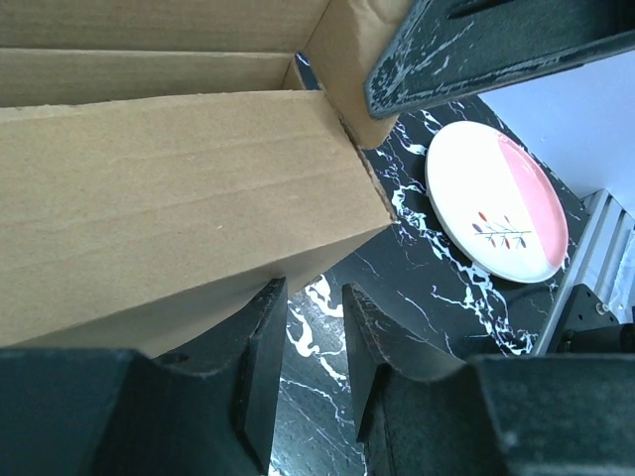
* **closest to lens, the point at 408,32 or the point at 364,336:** The point at 364,336
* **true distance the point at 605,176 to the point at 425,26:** 61 cm
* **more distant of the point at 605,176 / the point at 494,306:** The point at 605,176
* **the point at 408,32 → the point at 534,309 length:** 39 cm
